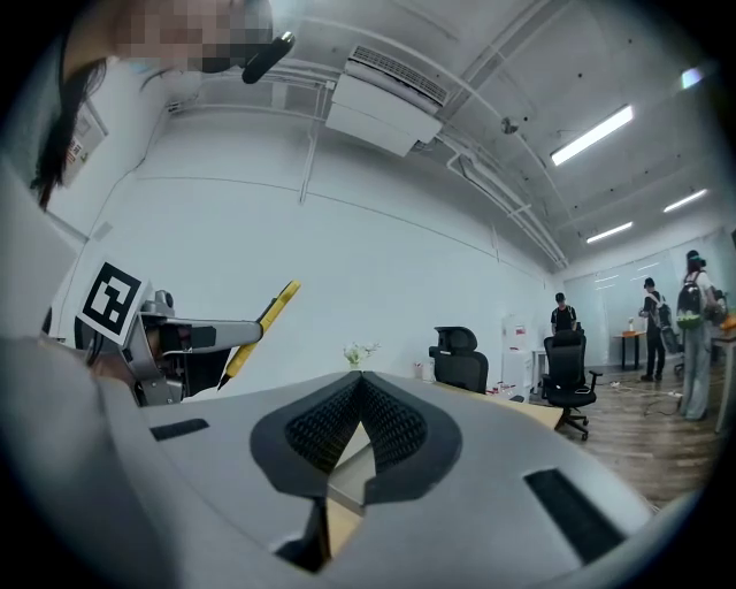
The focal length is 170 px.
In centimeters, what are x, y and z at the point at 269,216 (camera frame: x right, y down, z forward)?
(-69.3, -52.4, 110.1)

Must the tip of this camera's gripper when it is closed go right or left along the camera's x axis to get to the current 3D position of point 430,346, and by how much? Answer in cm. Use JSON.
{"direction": "right", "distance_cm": 50.5}

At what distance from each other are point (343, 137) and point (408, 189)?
0.95 meters

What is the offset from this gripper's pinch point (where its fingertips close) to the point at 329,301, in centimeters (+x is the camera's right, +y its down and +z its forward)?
(-23.7, 2.9, 102.9)

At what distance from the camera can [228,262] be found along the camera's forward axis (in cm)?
93.9

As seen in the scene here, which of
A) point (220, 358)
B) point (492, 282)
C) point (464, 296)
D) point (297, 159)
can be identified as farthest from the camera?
point (492, 282)

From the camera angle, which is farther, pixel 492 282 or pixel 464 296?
pixel 492 282

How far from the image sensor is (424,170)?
194.1 centimetres

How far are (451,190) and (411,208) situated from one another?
3.304ft

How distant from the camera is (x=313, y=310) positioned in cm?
108.5

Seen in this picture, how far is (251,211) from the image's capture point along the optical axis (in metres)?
1.06

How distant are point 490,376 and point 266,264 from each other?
2464 millimetres

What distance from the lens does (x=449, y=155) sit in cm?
162.3

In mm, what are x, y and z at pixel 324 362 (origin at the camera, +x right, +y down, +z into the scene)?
(-262, 467, 1038)

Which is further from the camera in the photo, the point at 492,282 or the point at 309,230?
the point at 492,282

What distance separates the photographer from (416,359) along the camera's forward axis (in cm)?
129.0

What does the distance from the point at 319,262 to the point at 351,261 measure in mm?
236

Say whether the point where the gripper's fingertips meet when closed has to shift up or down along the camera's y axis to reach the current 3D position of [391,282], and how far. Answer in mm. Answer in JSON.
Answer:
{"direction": "up", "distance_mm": 110}

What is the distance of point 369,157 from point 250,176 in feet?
4.03

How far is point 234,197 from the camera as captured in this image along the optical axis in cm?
102.3

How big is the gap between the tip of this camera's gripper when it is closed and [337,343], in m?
1.05

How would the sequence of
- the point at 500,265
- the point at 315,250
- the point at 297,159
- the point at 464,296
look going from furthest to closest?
the point at 500,265 → the point at 464,296 → the point at 297,159 → the point at 315,250

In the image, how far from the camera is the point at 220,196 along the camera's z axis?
98.1cm

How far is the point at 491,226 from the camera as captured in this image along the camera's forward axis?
7.541 feet

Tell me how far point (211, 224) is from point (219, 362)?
1308mm

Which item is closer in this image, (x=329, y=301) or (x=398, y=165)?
(x=329, y=301)

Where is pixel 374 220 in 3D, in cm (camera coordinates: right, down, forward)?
(7.1, -59.5, 142.7)
